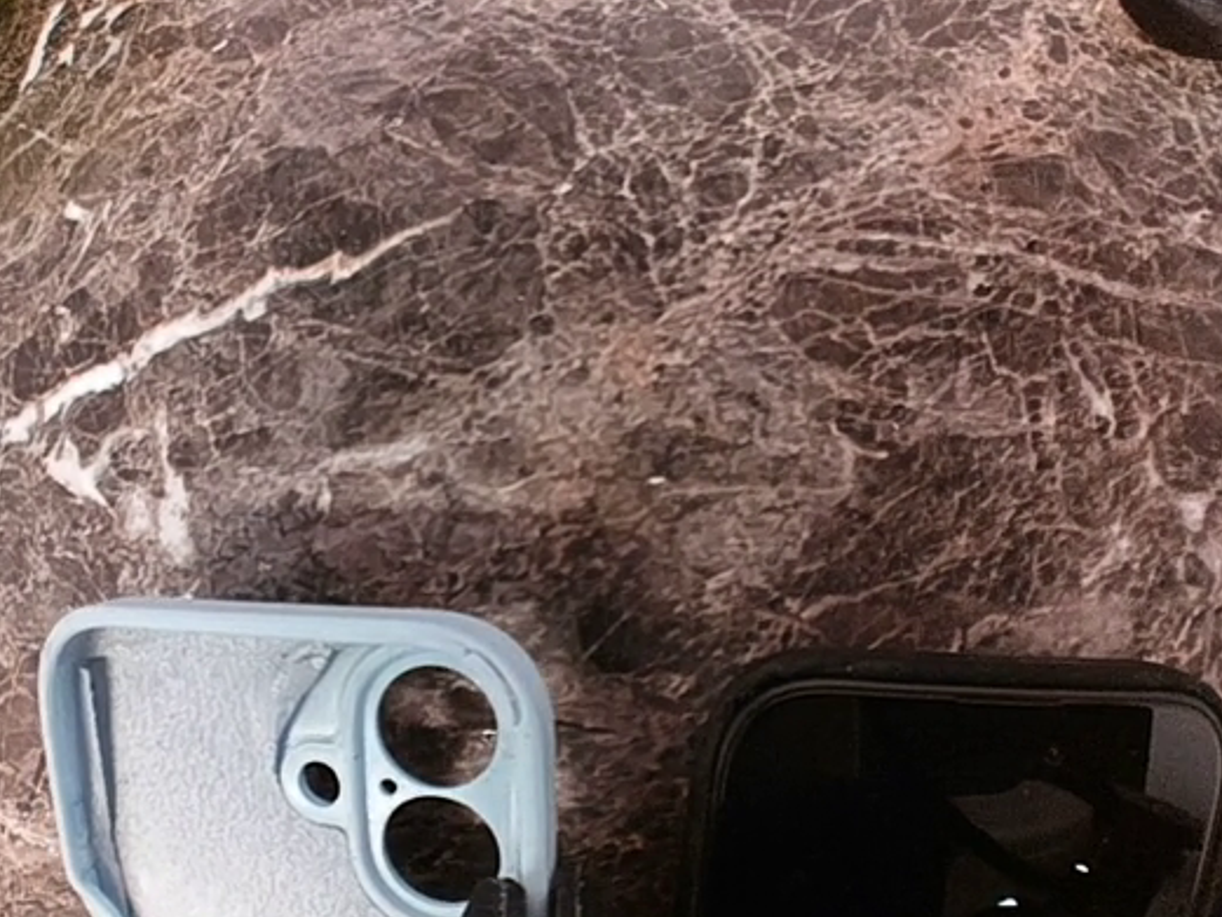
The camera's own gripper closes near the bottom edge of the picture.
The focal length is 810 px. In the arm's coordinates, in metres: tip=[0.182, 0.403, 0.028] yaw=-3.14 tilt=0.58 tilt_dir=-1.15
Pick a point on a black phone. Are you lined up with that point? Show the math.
Black phone: pixel (958, 857)
Spot straight below the gripper: (539, 910)
Offset right in the picture ≈ 0.053 m
Offset up in the picture ≈ 0.007 m
Picture right, in the arm's axes = (cos(yaw), sin(yaw)) = (cos(-3.14), sin(-3.14)) = (-1.000, -0.002)
Picture up, in the arm's axes = (-sin(yaw), cos(yaw)) = (0.002, -1.000)
Move = offset right · picture right + offset up · picture up = 0.053 · (-1.000, -0.002) + 0.007 · (0.002, -1.000) = (-0.053, -0.007) m
New position = tip + move = (0.182, 0.403) + (-0.053, -0.007) = (0.129, 0.396) m
Distance to move = √((-0.053)² + (-0.007)²) = 0.053 m
Lined up (within 0.02 m)? 0.053 ≥ 0.02, so no
